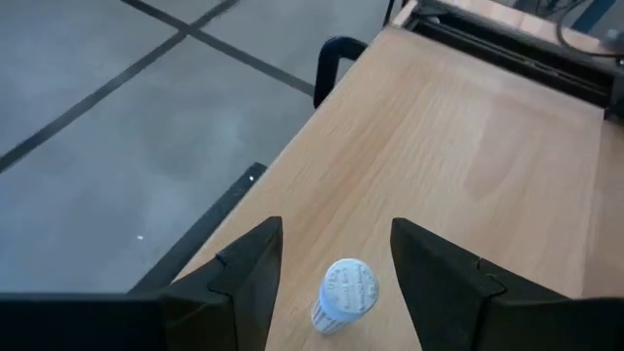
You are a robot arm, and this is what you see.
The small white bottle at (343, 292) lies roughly 0.8 in from the fingertips.
